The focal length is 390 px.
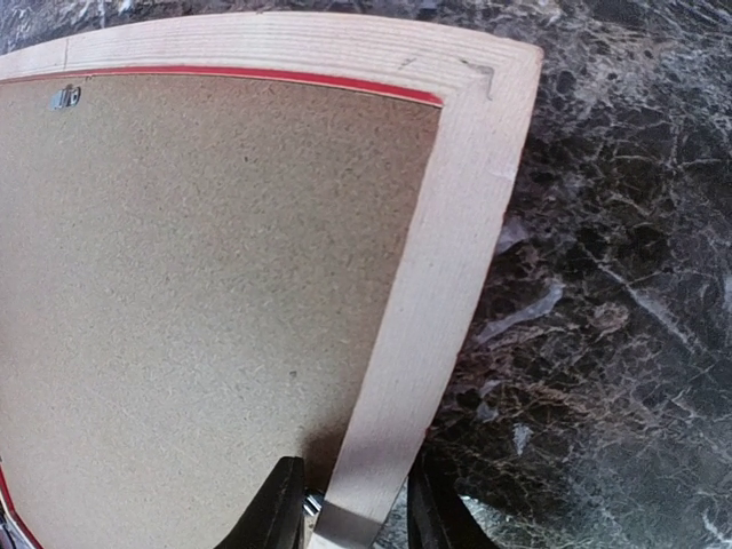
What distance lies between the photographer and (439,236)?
0.069 m

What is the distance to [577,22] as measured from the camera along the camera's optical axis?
6.9 cm

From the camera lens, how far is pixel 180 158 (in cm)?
9.8

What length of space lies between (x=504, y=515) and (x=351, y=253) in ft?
0.272

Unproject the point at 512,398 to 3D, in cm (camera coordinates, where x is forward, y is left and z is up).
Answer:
(8.6, -3.8, -3.0)

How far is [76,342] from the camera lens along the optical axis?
0.419 feet

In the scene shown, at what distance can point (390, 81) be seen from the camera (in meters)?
0.068

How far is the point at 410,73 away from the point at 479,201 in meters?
0.027

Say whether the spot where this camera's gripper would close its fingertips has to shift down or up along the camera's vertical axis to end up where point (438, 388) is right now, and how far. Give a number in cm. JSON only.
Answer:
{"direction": "up", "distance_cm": 3.0}

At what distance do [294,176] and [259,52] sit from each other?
0.031 m

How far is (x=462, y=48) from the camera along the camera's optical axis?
62 mm

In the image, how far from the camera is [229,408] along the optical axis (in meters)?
0.103

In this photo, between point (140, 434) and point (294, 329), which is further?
point (140, 434)

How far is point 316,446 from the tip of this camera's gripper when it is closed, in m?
0.013

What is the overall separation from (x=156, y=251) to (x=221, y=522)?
0.094 metres

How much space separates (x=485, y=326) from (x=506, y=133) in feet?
0.145

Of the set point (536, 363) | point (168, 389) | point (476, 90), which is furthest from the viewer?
point (168, 389)

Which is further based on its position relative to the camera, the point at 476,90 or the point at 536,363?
the point at 536,363

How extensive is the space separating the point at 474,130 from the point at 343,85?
0.030 metres

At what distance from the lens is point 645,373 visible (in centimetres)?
7.3

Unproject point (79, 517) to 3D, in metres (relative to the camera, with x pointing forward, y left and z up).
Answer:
(0.161, 0.164, -0.144)

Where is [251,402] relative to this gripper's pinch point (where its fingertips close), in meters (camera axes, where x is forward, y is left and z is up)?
(0.007, 0.029, 0.018)

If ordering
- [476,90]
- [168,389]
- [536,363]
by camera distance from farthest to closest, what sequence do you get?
1. [168,389]
2. [536,363]
3. [476,90]

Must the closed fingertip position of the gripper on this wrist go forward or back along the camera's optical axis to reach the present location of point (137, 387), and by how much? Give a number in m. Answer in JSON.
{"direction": "forward", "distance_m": 0.023}

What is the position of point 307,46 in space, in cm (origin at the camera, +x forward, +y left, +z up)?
(7.2, 1.0, 4.8)

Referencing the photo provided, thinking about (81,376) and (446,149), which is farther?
(81,376)

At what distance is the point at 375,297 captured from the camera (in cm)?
8.6
